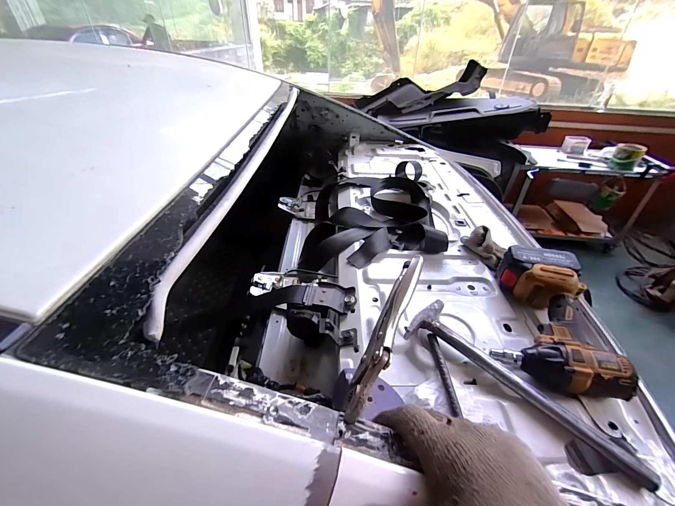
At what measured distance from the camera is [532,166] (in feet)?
8.004

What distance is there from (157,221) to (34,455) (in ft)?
0.601

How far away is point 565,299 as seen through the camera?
48.8 centimetres

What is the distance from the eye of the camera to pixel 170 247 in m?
0.265

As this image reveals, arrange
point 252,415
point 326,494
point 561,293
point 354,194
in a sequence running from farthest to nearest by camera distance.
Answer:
point 354,194 → point 561,293 → point 252,415 → point 326,494

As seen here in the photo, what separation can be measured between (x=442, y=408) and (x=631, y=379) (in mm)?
233

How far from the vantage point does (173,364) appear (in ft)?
0.673

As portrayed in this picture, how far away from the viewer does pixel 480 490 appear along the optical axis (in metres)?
0.183

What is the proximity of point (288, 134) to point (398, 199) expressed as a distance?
0.659 meters

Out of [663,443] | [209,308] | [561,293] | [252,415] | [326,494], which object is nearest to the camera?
[326,494]

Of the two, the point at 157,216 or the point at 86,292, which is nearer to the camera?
the point at 86,292

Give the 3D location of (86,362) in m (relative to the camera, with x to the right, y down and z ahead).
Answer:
(-0.160, 0.069, 0.192)

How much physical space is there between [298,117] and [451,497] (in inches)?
48.82

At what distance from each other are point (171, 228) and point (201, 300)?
98.5 cm

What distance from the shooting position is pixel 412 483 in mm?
206

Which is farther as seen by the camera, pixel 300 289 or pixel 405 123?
pixel 405 123

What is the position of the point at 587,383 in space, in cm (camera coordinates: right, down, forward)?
(31.6, 16.5, 38.1)

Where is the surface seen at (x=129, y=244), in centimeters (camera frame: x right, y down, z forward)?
(-17.7, -0.8, 25.7)

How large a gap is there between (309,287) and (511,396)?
351 mm

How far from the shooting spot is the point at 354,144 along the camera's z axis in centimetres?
122.7

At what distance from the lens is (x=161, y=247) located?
0.864 ft

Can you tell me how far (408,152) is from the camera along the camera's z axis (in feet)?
3.883

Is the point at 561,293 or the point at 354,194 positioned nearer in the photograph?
the point at 561,293
